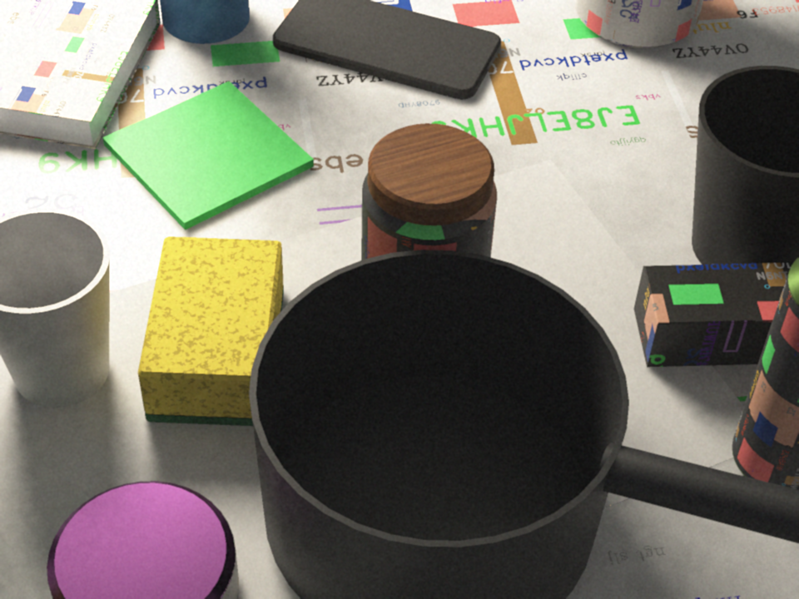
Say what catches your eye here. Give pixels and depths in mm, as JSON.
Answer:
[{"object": "pot", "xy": [457, 436], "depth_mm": 732}, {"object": "phone", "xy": [390, 44], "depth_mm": 944}]

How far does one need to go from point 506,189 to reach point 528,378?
171 mm

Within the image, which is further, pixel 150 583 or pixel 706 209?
pixel 706 209

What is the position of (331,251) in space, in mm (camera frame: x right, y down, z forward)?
(-39, -28, 824)

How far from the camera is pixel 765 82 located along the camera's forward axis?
798mm

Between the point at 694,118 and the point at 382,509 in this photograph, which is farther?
the point at 694,118

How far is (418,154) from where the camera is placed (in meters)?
0.71

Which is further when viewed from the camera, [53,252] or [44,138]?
[44,138]

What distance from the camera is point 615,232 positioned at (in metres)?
0.84

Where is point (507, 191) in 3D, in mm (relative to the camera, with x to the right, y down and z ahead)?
(65, -65, 863)

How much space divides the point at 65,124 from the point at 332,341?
0.873 feet

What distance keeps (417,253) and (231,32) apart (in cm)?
32.8

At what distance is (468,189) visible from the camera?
69.3cm

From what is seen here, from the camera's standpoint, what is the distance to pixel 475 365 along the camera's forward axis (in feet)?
2.45

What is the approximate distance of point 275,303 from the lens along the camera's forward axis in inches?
29.33

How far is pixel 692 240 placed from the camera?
0.83m

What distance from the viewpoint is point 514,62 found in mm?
948

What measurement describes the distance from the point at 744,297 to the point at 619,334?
0.234 feet
